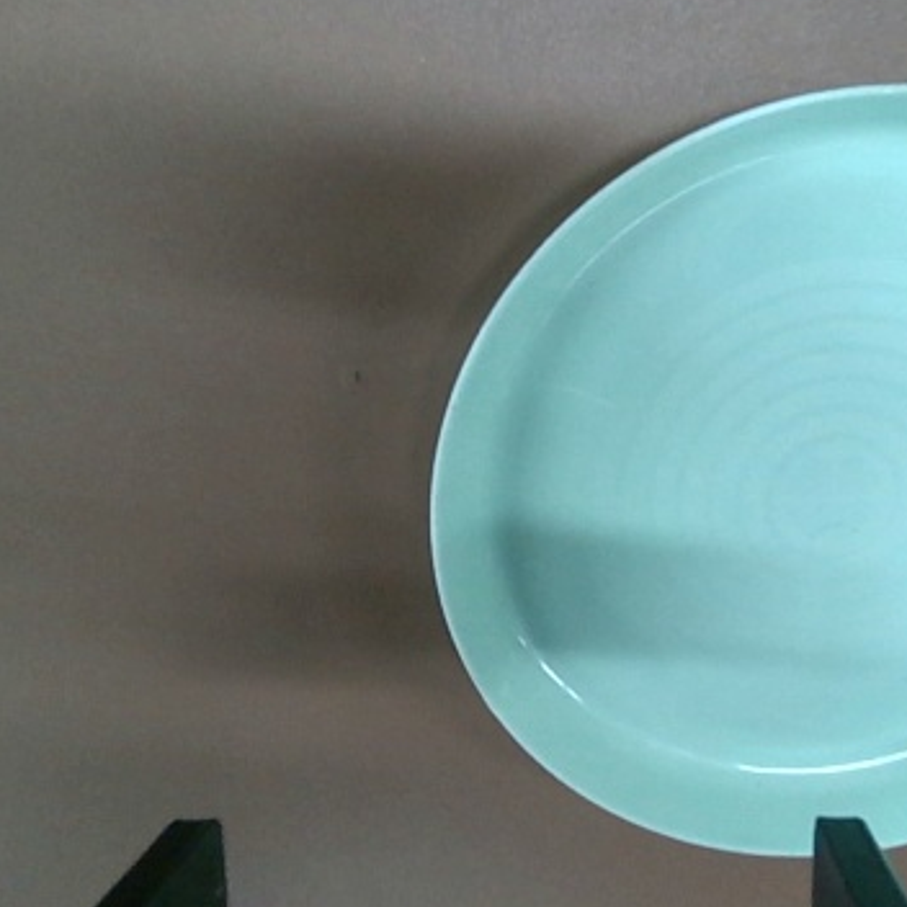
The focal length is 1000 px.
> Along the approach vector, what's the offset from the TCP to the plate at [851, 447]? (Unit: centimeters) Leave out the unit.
7
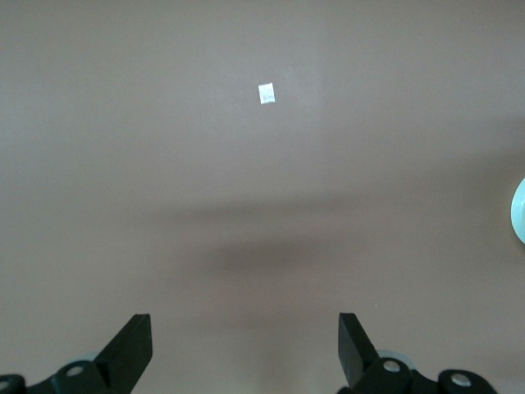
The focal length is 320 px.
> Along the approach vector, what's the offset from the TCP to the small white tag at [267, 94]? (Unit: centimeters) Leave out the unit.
39
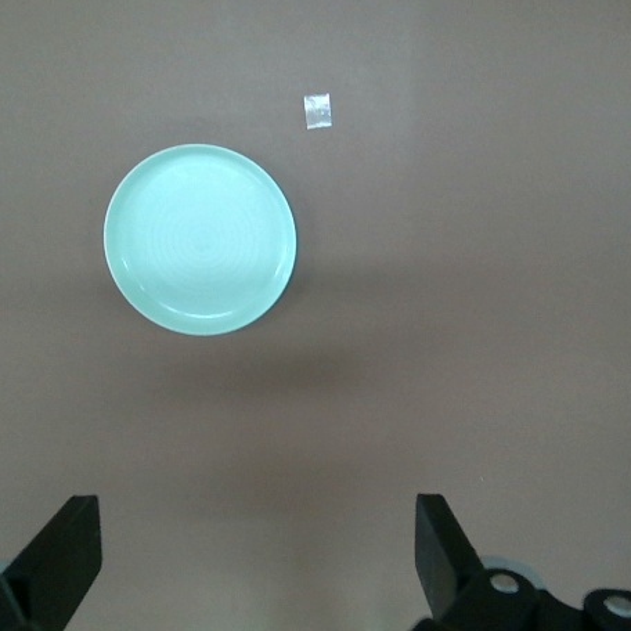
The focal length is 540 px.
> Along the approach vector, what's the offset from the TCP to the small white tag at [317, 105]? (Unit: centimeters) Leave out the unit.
36
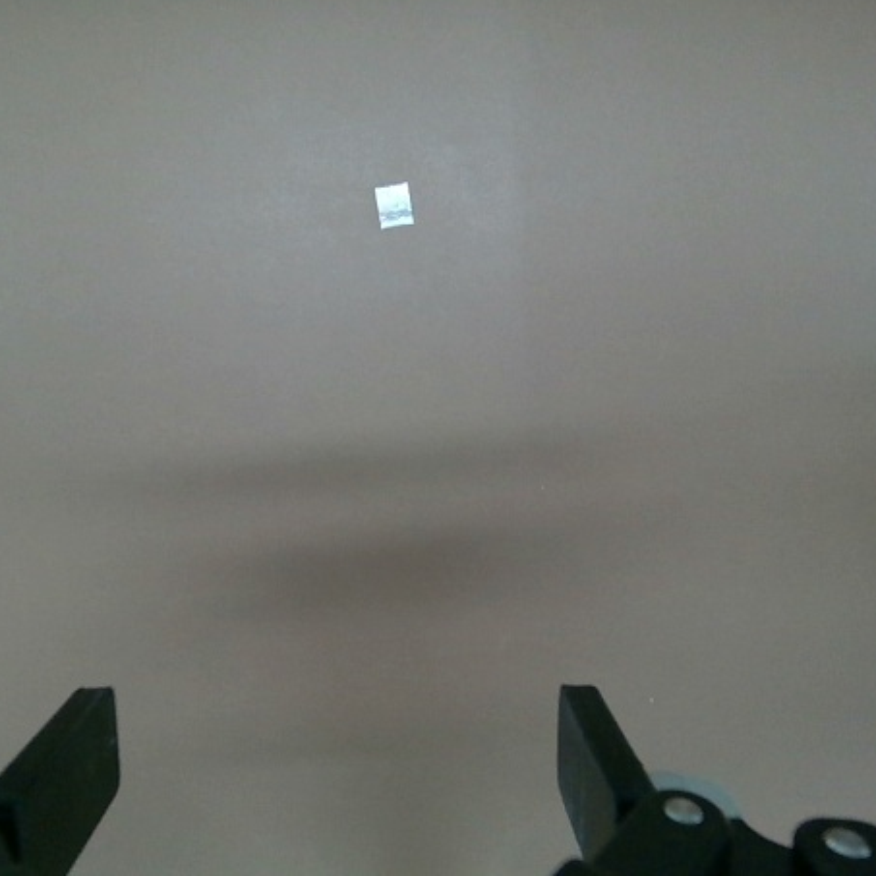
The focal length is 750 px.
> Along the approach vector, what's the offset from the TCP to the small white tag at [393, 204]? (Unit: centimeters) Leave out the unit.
40
